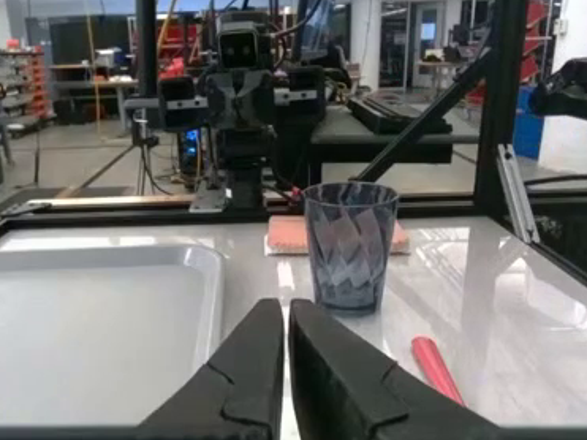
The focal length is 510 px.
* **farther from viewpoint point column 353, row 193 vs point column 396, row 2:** point column 396, row 2
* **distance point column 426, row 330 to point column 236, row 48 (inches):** 14
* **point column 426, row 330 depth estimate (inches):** 19
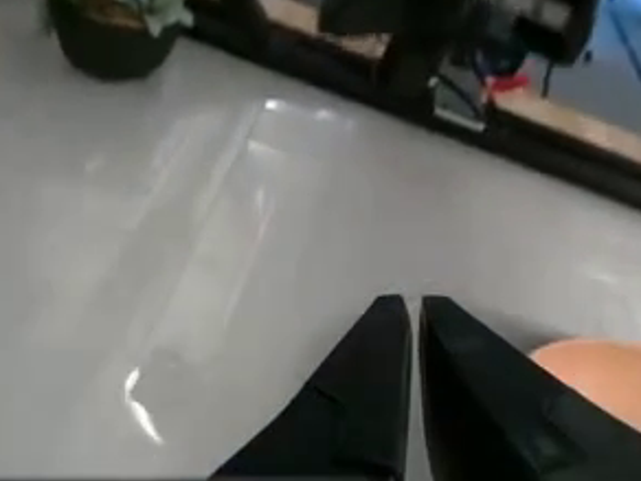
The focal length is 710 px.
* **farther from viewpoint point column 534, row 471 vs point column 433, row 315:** point column 433, row 315
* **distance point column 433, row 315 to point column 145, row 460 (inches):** 10
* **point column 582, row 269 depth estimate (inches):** 22
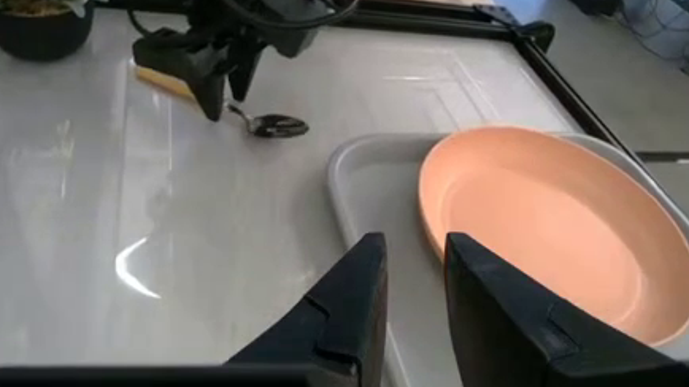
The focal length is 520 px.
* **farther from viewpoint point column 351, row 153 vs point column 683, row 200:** point column 683, row 200
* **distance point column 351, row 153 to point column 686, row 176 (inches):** 88
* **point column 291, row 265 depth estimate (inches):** 15
